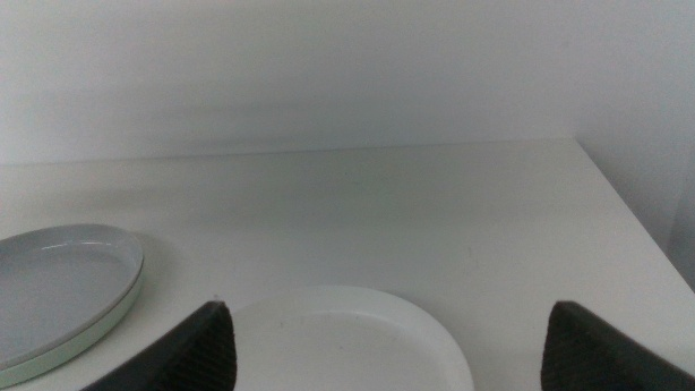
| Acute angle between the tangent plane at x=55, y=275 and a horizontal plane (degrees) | 1 |
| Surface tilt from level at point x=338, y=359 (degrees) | 0 |
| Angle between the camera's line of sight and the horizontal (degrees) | 28 |
